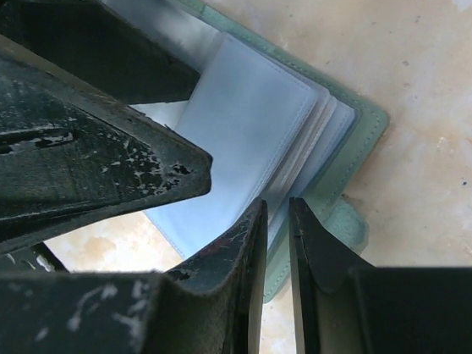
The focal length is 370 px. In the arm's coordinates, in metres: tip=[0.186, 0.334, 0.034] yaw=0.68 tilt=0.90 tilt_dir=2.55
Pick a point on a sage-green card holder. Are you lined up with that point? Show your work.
Sage-green card holder: pixel (194, 15)
Spot straight below the gripper: (295, 197)
Error right in the picture: about -0.048 m
Error up in the picture: about 0.085 m
Picture right, in the arm's axes = (cos(yaw), sin(yaw)) = (cos(0.68), sin(0.68)) = (0.778, 0.629)
Picture up, in the arm's axes = (-sin(yaw), cos(yaw)) = (-0.629, 0.778)
Move = error right * picture right + error up * picture up = -0.048 * (0.778, 0.629) + 0.085 * (-0.629, 0.778) = (-0.091, 0.036) m
Goal = tip + move = (0.186, 0.334) + (-0.091, 0.036) = (0.095, 0.370) m
Length of the move = sqrt((-0.091)^2 + 0.036^2) = 0.098 m
Lined up (within 0.02 m)? 0.098 >= 0.02, so no
